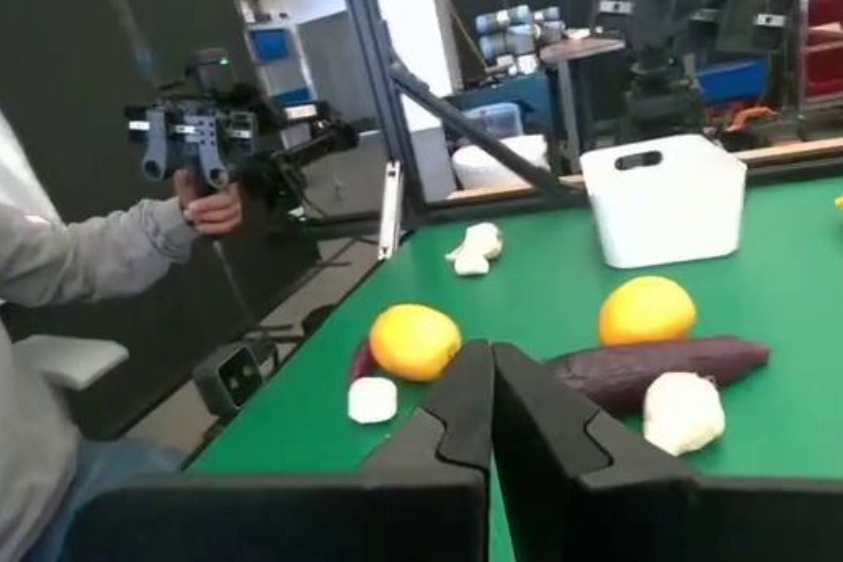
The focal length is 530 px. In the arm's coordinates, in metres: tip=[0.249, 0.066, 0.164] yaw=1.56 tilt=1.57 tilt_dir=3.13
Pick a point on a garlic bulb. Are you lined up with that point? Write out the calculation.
Garlic bulb: at (683, 417)
Where the gripper would land if lowered vertically: below the picture
Error right in the picture ≈ 0.085 m
Error up in the picture ≈ 0.139 m
Picture right, in the arm's axes = (cos(yaw), sin(yaw)) = (cos(1.56), sin(1.56)) = (0.011, 1.000)
Picture up, in the arm's axes = (-sin(yaw), cos(yaw)) = (-1.000, 0.011)
Move = error right · picture right + error up · picture up = 0.085 · (0.011, 1.000) + 0.139 · (-1.000, 0.011) = (-0.138, 0.087) m
New position = tip + move = (0.249, 0.066) + (-0.138, 0.087) = (0.111, 0.153) m
Length of the move = √((-0.138)² + 0.087²) = 0.163 m
Lined up (within 0.02 m)? 0.163 ≥ 0.02, so no
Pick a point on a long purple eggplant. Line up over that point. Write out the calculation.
Long purple eggplant: at (611, 373)
Where the gripper would land if lowered vertically: below the picture
Error right in the picture ≈ 0.060 m
Error up in the picture ≈ 0.181 m
Picture right, in the arm's axes = (cos(yaw), sin(yaw)) = (cos(1.56), sin(1.56)) = (0.011, 1.000)
Picture up, in the arm's axes = (-sin(yaw), cos(yaw)) = (-1.000, 0.011)
Move = error right · picture right + error up · picture up = 0.060 · (0.011, 1.000) + 0.181 · (-1.000, 0.011) = (-0.180, 0.062) m
New position = tip + move = (0.249, 0.066) + (-0.180, 0.062) = (0.069, 0.128) m
Length of the move = √((-0.180)² + 0.062²) = 0.190 m
Lined up already (within 0.02 m)? 0.190 ≥ 0.02, so no
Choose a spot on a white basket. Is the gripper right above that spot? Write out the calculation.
White basket: at (665, 203)
Where the gripper would land if lowered vertically: below the picture
Error right in the picture ≈ 0.173 m
Error up in the picture ≈ 0.376 m
Picture right, in the arm's axes = (cos(yaw), sin(yaw)) = (cos(1.56), sin(1.56)) = (0.011, 1.000)
Picture up, in the arm's axes = (-sin(yaw), cos(yaw)) = (-1.000, 0.011)
Move = error right · picture right + error up · picture up = 0.173 · (0.011, 1.000) + 0.376 · (-1.000, 0.011) = (-0.374, 0.177) m
New position = tip + move = (0.249, 0.066) + (-0.374, 0.177) = (-0.125, 0.243) m
Length of the move = √((-0.374)² + 0.177²) = 0.414 m
Lined up (within 0.02 m)? 0.414 ≥ 0.02, so no
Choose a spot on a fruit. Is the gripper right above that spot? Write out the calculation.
Fruit: at (647, 314)
Where the gripper would land if lowered vertically: below the picture
Error right in the picture ≈ 0.100 m
Error up in the picture ≈ 0.227 m
Picture right, in the arm's axes = (cos(yaw), sin(yaw)) = (cos(1.56), sin(1.56)) = (0.011, 1.000)
Picture up, in the arm's axes = (-sin(yaw), cos(yaw)) = (-1.000, 0.011)
Move = error right · picture right + error up · picture up = 0.100 · (0.011, 1.000) + 0.227 · (-1.000, 0.011) = (-0.226, 0.102) m
New position = tip + move = (0.249, 0.066) + (-0.226, 0.102) = (0.023, 0.168) m
Length of the move = √((-0.226)² + 0.102²) = 0.248 m
Lined up (within 0.02 m)? 0.248 ≥ 0.02, so no
